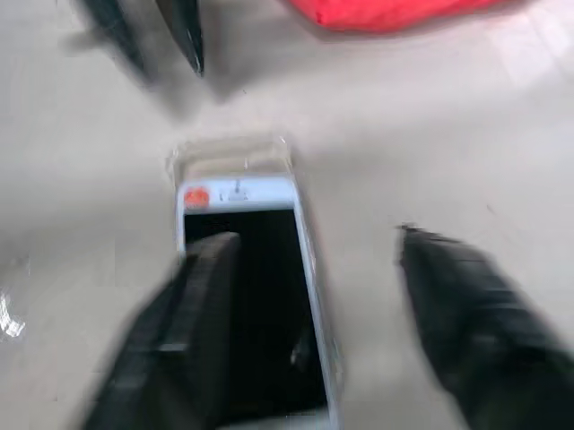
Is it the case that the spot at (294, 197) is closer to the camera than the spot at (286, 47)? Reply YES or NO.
YES
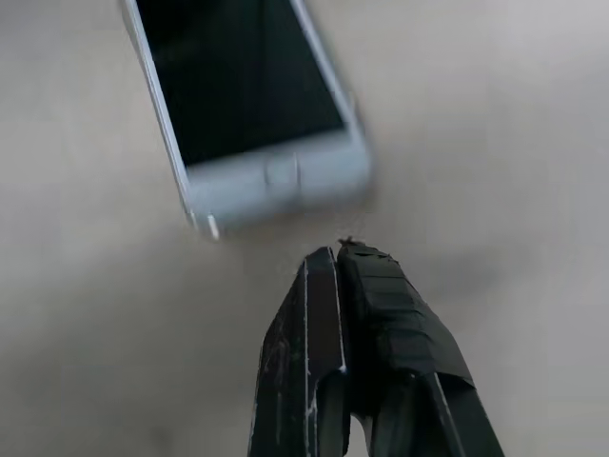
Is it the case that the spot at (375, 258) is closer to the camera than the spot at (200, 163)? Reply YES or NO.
YES
